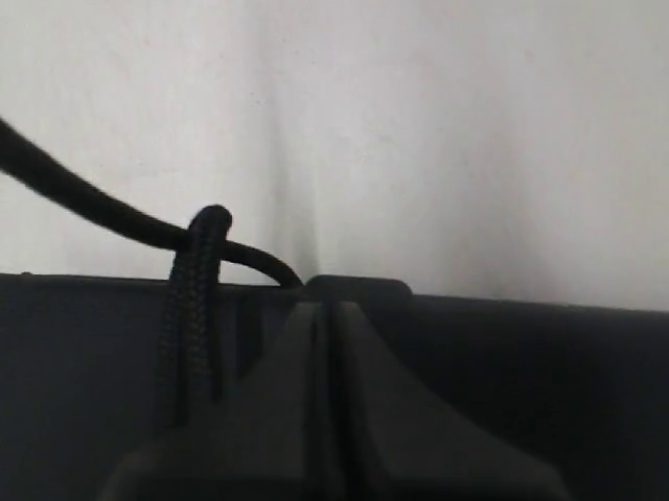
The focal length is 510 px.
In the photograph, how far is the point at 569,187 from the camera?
7.61 inches

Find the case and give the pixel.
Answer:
[544, 386]

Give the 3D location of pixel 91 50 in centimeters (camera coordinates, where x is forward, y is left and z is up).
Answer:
(26.7, 12.4, 9.1)

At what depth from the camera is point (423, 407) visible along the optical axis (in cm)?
7.3

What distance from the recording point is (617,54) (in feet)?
0.675

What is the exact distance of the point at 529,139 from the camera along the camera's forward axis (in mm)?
203

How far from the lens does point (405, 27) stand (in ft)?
0.763

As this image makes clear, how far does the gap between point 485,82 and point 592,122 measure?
4.4 cm

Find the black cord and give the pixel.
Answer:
(192, 313)

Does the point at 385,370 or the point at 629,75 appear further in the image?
the point at 629,75

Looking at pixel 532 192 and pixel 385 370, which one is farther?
pixel 532 192

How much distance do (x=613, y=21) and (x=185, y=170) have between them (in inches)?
7.50

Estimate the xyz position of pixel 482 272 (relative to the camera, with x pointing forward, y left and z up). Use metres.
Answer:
(0.190, -0.055, -0.017)

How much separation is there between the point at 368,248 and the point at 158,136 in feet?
0.382

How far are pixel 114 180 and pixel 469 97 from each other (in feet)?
0.535

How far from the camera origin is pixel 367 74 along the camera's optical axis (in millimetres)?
229

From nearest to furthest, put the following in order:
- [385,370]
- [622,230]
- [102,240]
[385,370] → [622,230] → [102,240]

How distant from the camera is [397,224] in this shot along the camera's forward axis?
20.2 cm

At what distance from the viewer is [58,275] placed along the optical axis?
22.4 centimetres
